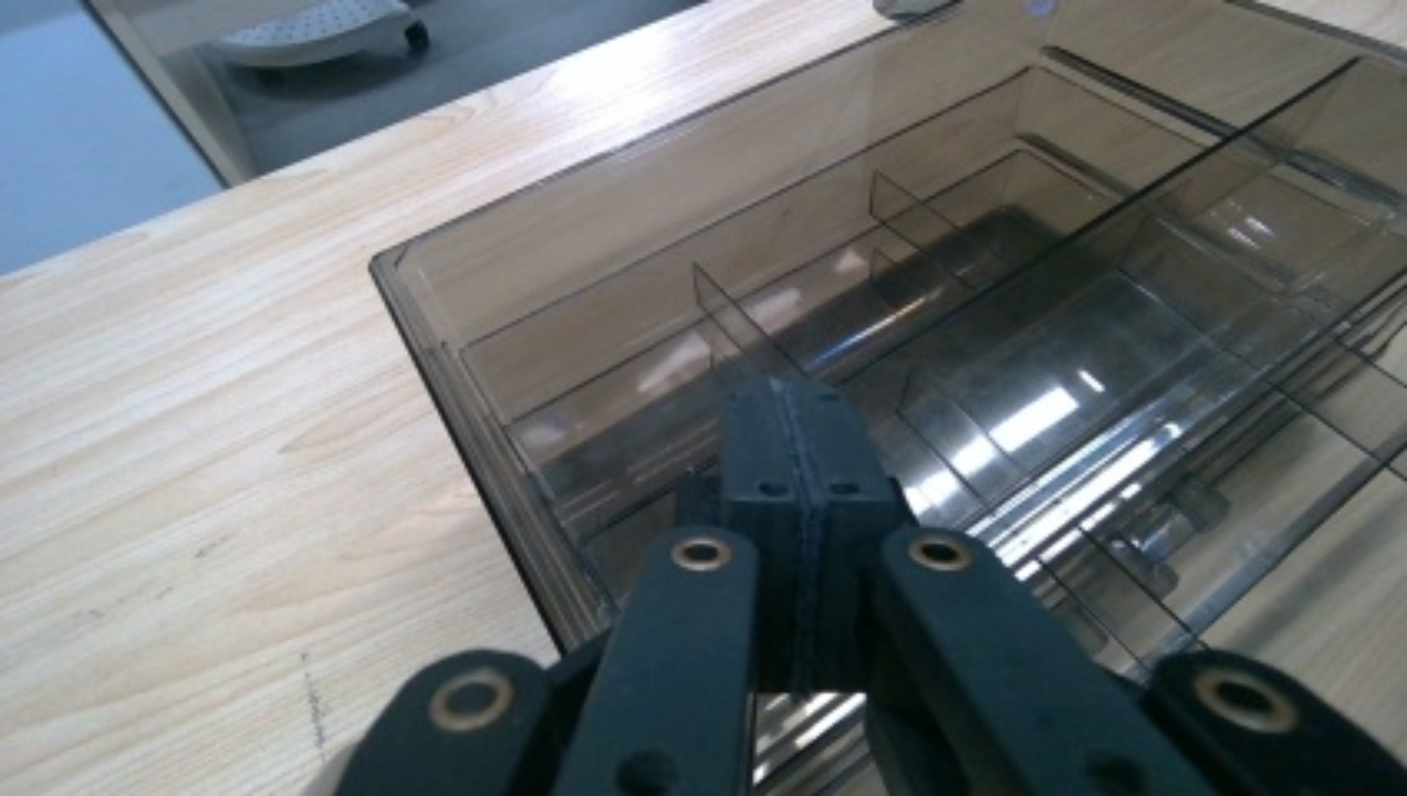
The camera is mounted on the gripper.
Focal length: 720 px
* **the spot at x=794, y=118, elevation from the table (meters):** 0.087
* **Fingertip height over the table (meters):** 0.108
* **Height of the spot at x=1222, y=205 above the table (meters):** 0.052
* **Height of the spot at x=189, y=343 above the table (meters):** 0.000
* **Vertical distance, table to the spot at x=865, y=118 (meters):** 0.076
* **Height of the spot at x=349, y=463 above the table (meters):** 0.000
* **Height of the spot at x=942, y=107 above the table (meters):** 0.067
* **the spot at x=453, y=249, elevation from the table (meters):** 0.096
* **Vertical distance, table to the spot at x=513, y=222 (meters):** 0.095
